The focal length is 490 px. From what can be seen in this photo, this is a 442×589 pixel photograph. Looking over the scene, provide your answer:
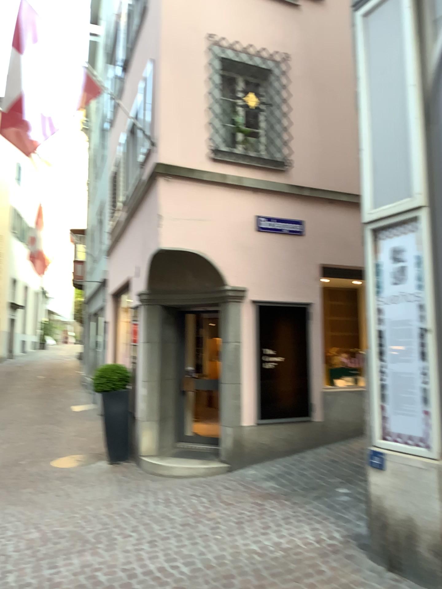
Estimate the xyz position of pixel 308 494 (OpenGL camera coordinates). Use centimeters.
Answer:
(86, -201, -475)

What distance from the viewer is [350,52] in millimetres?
4570

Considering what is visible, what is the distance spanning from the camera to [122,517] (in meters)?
4.25

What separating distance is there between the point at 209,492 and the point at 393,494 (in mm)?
2237

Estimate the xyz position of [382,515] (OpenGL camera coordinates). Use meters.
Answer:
(1.09, -1.52, -3.26)

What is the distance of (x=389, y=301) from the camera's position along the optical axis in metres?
3.39

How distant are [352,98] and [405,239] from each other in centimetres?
215

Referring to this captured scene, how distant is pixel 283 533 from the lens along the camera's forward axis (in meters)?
3.78

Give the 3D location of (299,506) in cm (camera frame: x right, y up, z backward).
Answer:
(72, -197, -441)

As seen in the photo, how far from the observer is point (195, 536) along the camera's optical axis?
3.80m

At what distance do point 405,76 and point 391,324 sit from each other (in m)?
1.72

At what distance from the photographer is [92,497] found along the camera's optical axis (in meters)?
4.82

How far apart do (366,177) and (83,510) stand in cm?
376

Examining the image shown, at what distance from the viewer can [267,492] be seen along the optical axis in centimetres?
485

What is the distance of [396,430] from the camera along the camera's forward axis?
10.8 ft

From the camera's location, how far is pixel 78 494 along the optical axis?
4.89m
